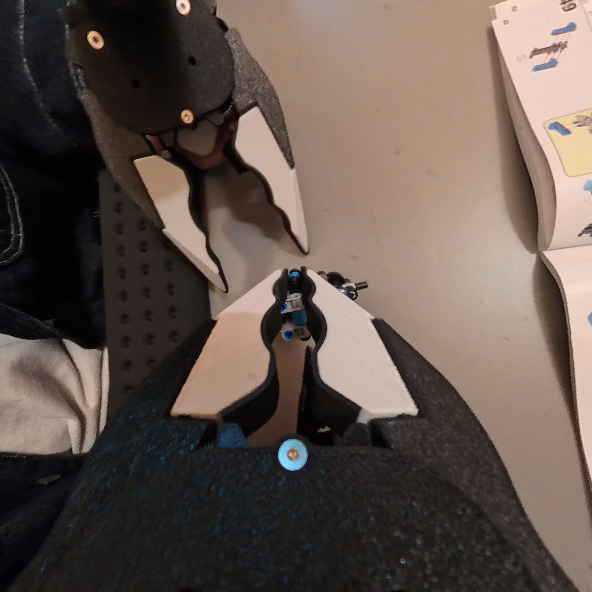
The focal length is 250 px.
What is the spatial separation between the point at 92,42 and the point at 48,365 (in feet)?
0.91

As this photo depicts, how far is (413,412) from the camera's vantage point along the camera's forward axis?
0.208ft

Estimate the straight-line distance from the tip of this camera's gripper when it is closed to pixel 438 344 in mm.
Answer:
121

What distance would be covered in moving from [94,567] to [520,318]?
8.95 inches

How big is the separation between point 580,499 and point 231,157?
33.1 centimetres

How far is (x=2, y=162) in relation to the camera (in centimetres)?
24.6

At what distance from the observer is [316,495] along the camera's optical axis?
46mm

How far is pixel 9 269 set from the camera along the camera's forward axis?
217 mm

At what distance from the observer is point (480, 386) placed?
0.17 m

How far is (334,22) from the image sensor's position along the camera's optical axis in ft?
0.72

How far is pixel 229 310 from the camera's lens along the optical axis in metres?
0.10

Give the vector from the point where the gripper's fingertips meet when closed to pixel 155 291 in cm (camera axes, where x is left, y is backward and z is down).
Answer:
(12.7, -7.3, 1.1)

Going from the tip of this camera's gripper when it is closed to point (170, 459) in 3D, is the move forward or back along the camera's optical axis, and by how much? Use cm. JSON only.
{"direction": "back", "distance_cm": 9.8}

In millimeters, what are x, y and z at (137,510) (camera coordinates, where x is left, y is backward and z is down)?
(28, -44, 38)

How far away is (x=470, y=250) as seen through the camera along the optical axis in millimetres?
180

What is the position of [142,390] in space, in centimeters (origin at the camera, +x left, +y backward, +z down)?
(4.3, -6.9, 2.6)

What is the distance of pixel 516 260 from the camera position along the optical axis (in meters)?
0.17

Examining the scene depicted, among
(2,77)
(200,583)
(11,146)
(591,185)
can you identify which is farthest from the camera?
(11,146)

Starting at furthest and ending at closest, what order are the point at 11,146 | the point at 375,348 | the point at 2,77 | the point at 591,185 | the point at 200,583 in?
1. the point at 11,146
2. the point at 2,77
3. the point at 591,185
4. the point at 375,348
5. the point at 200,583

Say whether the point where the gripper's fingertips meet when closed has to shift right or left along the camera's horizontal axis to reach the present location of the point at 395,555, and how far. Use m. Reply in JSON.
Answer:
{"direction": "right", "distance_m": 0.017}

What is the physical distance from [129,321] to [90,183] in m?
0.22

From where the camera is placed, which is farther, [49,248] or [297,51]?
[49,248]

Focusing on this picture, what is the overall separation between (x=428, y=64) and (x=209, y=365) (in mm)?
269

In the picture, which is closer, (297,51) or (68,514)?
(68,514)

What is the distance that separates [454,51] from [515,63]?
4.5 centimetres

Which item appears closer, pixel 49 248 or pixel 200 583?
pixel 200 583

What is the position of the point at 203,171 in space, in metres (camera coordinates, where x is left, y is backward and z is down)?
(0.092, -0.247, -0.124)
